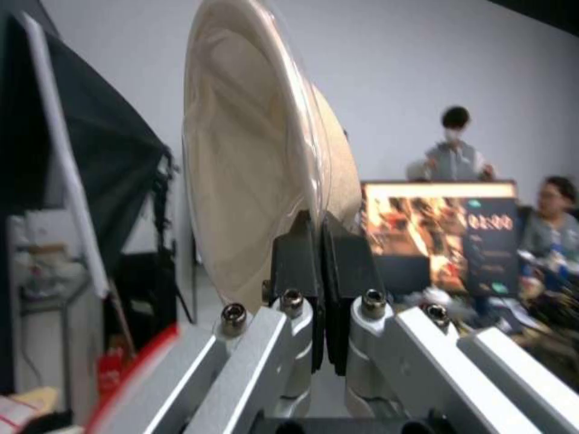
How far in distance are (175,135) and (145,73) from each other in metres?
0.452

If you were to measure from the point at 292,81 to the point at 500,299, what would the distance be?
4.508ft

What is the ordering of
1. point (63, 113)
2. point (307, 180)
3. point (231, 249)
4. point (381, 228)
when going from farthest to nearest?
point (381, 228), point (63, 113), point (231, 249), point (307, 180)

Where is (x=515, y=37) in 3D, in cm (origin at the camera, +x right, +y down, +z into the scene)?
(286.7, -171.3, 366.2)

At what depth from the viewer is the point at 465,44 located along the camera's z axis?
11.443 feet

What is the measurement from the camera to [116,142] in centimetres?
107.8

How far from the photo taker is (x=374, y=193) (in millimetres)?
1293

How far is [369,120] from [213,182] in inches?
126.30

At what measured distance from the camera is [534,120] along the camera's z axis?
3.764 m

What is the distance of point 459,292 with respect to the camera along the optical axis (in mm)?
1203

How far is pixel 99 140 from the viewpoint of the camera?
3.371ft

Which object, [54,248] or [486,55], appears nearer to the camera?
[54,248]

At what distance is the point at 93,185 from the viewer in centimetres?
100.9

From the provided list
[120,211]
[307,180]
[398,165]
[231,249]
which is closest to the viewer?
[307,180]

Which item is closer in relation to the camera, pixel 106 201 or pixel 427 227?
pixel 106 201

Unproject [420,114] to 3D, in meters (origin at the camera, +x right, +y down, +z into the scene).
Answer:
(1.511, -0.896, 3.372)

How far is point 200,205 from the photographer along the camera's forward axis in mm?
218

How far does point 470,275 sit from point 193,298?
6.624ft

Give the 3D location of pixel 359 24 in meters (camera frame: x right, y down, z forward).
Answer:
(0.748, -1.549, 3.110)

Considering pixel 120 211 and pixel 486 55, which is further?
pixel 486 55

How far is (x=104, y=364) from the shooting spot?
7.064 feet

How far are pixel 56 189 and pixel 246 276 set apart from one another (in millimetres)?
1302

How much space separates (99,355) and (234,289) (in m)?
2.558
